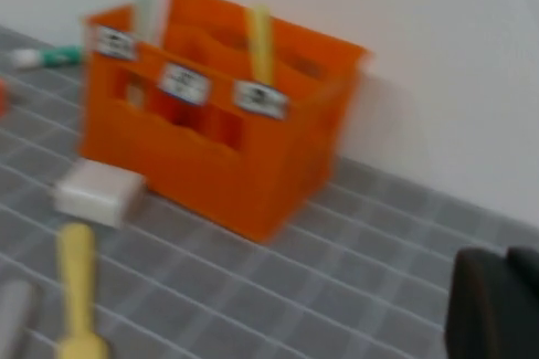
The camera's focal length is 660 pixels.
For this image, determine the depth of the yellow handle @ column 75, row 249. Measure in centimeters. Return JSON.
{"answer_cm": 47.0}
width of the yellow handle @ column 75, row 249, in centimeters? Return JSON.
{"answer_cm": 2.0}
